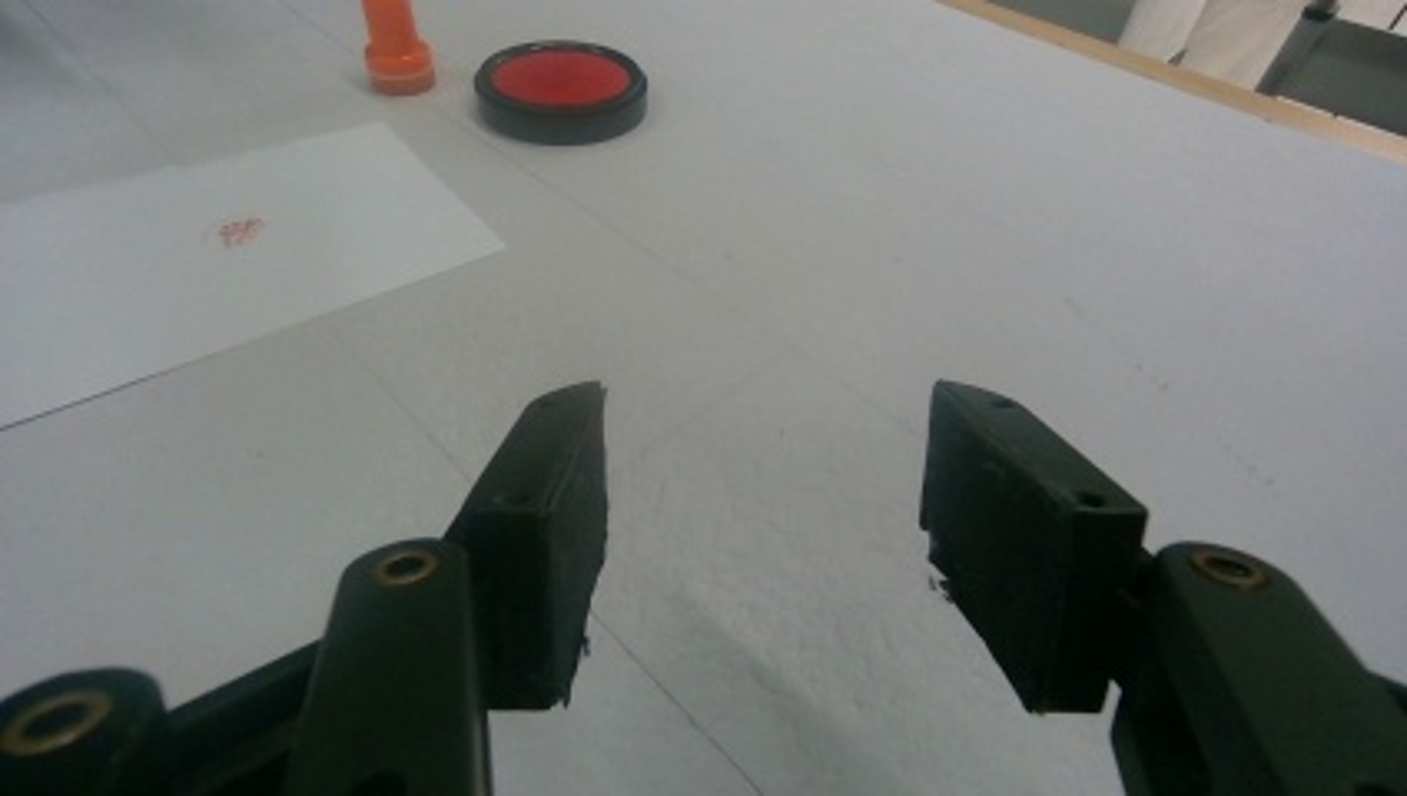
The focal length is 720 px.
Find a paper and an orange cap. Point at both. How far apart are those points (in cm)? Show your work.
Paper: pixel (167, 263), depth ≈ 21.2 cm
Orange cap: pixel (396, 54), depth ≈ 28.8 cm
Difference in the image plane ≈ 10.4 cm
Depth difference = 28.8 − 21.2 = 7.6 cm
Distance = √(difference in the image plane² + depth difference²) = √(10.4² + 7.6²) = 12.9 cm
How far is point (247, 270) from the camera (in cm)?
21.3
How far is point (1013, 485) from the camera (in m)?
0.076
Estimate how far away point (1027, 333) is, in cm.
21.8
